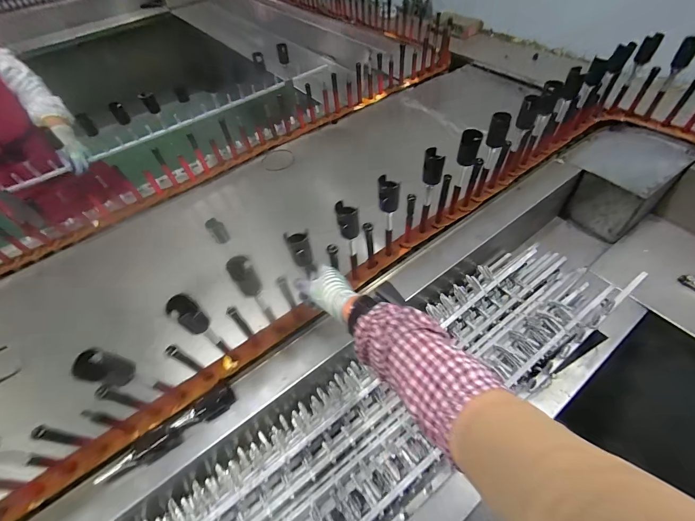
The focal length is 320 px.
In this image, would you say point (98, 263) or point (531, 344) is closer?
point (531, 344)

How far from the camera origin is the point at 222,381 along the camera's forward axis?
0.629 metres

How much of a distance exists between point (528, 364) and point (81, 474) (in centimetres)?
87.1

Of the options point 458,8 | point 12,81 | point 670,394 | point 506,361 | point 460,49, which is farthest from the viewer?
point 458,8

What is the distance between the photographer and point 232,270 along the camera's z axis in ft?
1.687

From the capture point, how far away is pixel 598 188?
0.891 m

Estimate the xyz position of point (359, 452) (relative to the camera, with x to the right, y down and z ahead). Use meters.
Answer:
(0.024, 0.379, 0.634)

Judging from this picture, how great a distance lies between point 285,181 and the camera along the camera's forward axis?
1082 mm

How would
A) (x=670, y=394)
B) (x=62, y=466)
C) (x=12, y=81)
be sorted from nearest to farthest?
(x=62, y=466)
(x=670, y=394)
(x=12, y=81)

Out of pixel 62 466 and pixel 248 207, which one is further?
pixel 248 207

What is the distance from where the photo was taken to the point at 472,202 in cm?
85.7

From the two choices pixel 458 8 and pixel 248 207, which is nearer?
pixel 248 207

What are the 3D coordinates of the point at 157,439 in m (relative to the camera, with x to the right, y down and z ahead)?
(-0.334, 0.313, 0.563)

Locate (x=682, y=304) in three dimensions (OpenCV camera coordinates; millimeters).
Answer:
(900, 118, 862)

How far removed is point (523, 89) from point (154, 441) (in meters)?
1.581

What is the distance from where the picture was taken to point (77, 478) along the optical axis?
1.770 ft

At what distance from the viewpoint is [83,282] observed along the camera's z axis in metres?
0.843

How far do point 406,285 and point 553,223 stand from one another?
0.556 m

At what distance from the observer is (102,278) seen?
2.806ft

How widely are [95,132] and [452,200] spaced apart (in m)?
1.184

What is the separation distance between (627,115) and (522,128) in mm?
455

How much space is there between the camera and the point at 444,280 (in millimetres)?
839

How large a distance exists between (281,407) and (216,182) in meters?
0.735
